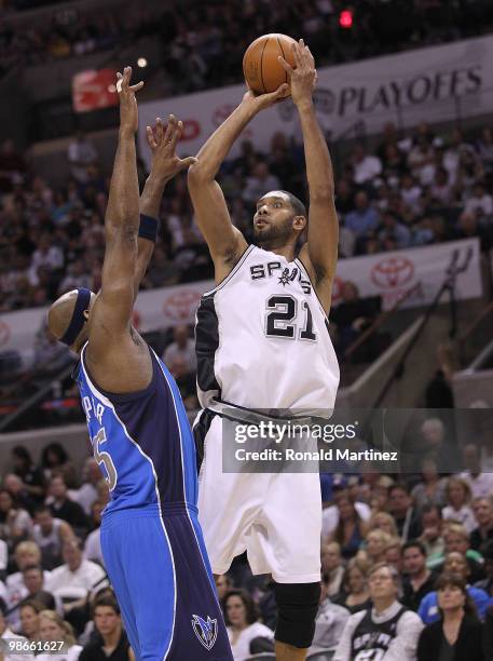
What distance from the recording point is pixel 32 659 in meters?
8.98

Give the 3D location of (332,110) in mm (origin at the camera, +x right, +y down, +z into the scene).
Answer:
(1263, -3212, 18500)

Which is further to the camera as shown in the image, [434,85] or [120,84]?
[434,85]

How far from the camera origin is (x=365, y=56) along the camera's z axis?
764 inches

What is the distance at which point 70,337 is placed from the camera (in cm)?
555

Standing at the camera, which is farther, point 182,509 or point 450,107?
point 450,107

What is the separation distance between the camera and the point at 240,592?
927cm

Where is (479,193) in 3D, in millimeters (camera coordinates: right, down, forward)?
(2814, -1648, 15273)

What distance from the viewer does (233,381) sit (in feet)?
19.9

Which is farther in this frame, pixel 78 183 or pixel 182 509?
pixel 78 183

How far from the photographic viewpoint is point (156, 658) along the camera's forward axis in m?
5.10

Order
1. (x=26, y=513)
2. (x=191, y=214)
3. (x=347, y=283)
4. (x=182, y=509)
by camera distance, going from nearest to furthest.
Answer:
(x=182, y=509) < (x=26, y=513) < (x=347, y=283) < (x=191, y=214)

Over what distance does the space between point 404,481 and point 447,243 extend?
14.4 feet

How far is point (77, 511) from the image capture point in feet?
40.6

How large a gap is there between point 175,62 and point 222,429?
1651cm

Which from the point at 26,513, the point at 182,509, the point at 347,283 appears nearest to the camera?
the point at 182,509

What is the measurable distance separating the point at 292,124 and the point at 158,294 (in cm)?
437

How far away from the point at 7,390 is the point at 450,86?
297 inches

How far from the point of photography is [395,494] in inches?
417

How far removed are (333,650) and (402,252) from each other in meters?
6.75

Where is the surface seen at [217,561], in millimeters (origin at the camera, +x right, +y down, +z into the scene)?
(-139, 1098, 6027)

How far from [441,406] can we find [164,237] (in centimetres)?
594

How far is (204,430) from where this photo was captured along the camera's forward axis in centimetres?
622
